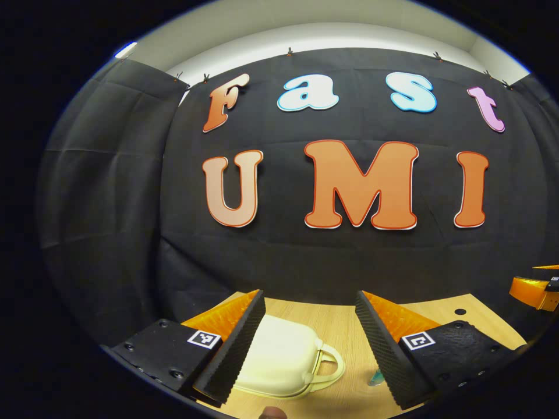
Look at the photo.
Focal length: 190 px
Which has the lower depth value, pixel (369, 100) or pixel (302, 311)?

Pixel (369, 100).

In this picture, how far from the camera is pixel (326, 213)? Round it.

About 63 cm.

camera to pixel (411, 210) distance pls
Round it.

About 53 cm.

